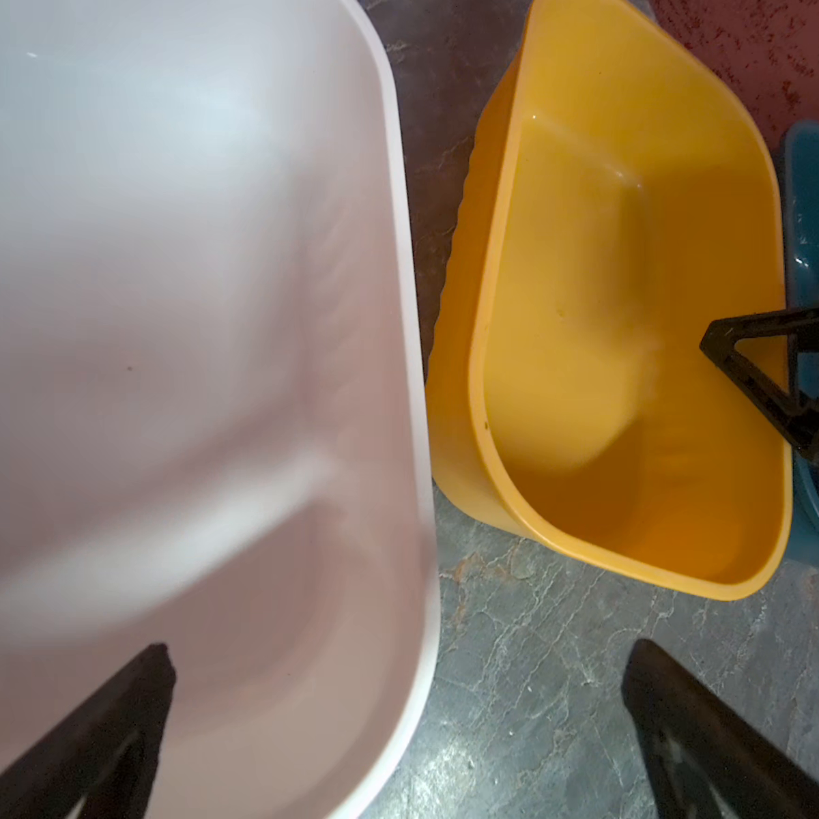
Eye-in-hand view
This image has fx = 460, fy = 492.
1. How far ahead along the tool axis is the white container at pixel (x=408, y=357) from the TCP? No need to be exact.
6cm.
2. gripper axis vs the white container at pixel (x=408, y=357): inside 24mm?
No.
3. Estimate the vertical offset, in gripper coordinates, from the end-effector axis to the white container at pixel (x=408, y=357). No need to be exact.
4cm up.
